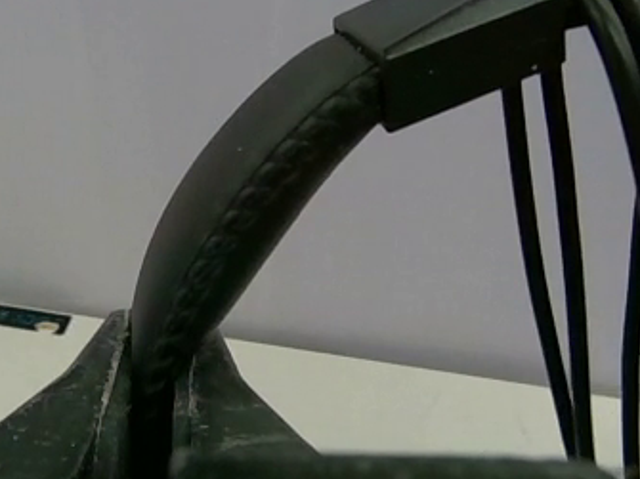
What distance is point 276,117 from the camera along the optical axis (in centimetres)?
9.8

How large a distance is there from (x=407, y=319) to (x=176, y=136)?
334 millimetres

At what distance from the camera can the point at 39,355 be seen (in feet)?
2.80

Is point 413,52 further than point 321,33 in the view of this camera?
No

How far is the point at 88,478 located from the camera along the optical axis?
0.07 meters

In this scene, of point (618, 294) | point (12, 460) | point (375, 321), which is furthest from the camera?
point (375, 321)

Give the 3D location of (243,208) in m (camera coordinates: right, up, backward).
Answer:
(-0.010, 0.004, -0.098)

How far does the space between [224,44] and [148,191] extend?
19.5 cm

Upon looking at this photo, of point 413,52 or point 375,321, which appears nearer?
point 413,52

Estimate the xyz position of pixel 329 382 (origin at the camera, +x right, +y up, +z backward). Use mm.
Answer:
(9, -164, -871)

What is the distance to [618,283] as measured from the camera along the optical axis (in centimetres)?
81.0

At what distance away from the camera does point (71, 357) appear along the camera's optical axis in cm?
85.5

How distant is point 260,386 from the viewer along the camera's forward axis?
33.64 inches

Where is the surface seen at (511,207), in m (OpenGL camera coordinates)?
(0.182, 0.031, -0.768)

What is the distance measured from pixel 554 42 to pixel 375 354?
825 mm

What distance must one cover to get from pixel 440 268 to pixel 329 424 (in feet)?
0.68

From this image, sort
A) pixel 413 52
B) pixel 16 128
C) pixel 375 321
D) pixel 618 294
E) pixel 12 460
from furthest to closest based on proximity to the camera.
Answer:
pixel 375 321, pixel 618 294, pixel 16 128, pixel 413 52, pixel 12 460

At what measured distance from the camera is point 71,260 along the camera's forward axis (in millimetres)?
865

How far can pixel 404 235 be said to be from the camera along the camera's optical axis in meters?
0.80

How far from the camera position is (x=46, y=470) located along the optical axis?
7.0 cm

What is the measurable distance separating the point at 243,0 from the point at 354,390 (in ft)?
1.46

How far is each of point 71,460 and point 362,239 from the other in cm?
74.1

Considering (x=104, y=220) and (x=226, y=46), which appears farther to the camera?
(x=104, y=220)
